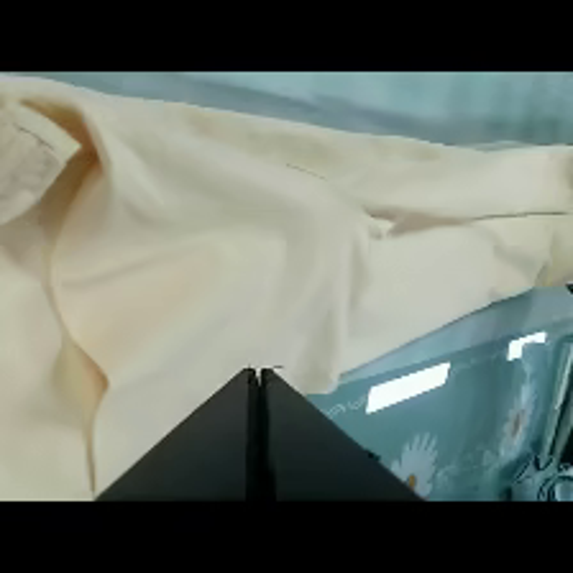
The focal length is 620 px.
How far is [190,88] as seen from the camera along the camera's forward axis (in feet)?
0.851

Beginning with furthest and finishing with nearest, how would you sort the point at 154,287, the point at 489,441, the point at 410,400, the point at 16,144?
the point at 489,441 > the point at 410,400 > the point at 154,287 > the point at 16,144

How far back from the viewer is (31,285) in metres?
0.228

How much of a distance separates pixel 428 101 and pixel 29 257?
0.292 meters

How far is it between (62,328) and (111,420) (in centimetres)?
5.0

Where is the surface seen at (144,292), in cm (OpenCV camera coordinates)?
(-5.4, -0.2, 26.9)

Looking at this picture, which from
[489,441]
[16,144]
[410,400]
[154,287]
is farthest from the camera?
[489,441]

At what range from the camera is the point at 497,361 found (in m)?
0.634

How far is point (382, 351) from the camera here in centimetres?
44.2

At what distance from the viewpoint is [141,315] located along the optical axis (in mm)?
269

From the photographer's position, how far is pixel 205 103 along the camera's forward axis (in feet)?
0.879

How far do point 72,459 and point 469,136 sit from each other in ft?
1.207

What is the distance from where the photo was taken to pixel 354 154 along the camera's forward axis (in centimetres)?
36.1

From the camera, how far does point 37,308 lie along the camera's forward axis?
0.232 m

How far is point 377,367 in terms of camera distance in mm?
447

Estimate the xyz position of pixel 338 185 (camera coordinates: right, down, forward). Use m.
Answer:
(0.042, -0.065, 0.359)

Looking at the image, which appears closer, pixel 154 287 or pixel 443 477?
pixel 154 287

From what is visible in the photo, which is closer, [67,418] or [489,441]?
[67,418]

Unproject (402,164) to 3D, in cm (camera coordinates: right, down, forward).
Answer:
(9.0, -8.7, 40.5)

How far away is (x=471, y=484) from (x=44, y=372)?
0.552m

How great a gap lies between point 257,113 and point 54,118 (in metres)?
0.103

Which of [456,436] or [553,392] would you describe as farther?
[553,392]

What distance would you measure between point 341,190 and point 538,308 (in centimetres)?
42.5
